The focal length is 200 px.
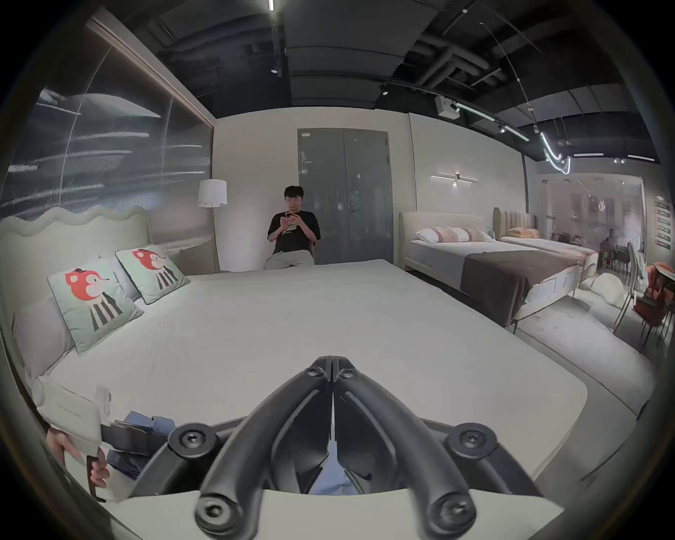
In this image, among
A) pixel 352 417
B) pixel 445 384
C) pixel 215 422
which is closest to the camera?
pixel 352 417

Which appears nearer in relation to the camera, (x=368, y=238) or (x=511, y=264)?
(x=511, y=264)

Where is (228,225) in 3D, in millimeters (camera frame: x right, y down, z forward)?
(-1643, -689, 2684)

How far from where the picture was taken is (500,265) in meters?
1.253

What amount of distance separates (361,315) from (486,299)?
1.384m

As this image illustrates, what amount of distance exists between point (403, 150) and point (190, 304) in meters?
3.480

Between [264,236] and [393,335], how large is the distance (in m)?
2.695

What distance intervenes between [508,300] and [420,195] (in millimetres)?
2406

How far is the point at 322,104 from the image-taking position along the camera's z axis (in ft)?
8.008

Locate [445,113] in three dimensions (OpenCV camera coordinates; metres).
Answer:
(2.054, -2.986, 2.639)

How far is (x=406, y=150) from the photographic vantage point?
2.824 metres

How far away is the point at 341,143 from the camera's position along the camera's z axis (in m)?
2.690

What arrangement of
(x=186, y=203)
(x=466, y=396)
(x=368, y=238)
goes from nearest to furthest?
(x=466, y=396), (x=186, y=203), (x=368, y=238)

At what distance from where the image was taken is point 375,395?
0.072 m

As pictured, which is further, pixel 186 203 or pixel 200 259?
pixel 200 259

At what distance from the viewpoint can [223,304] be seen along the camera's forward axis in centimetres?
77.7

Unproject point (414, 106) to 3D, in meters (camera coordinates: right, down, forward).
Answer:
(1.394, -2.990, 2.647)

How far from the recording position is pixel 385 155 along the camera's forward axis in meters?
2.812

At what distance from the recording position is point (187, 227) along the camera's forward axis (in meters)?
1.930

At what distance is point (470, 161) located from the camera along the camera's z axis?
2.972 meters

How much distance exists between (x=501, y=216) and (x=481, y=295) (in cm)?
313.0

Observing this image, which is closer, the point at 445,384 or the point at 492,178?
the point at 445,384

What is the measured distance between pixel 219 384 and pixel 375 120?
368.0 cm
